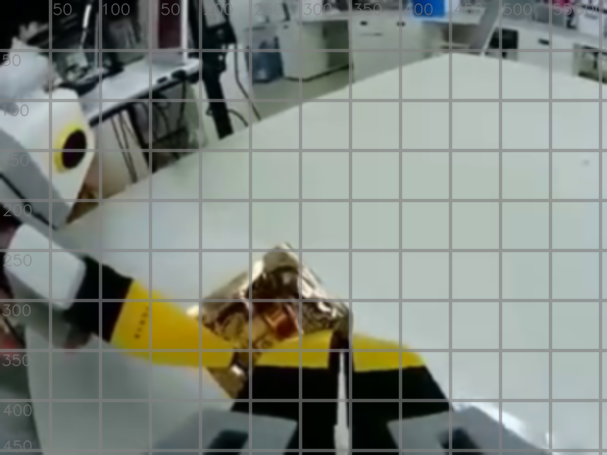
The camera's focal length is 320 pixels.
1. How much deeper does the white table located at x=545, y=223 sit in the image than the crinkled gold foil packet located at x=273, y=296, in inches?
3.3 in
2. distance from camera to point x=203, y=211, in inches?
13.6 in
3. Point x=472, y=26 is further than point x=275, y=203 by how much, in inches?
62.9 in
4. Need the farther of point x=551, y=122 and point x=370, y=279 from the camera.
point x=551, y=122
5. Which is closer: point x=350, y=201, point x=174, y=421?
point x=174, y=421
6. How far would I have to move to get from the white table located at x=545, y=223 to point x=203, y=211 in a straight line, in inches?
13.7 in
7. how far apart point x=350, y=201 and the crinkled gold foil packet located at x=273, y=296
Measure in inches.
7.3 in
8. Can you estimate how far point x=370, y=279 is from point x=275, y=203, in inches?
5.6 in
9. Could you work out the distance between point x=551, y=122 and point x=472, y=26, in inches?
91.0 in
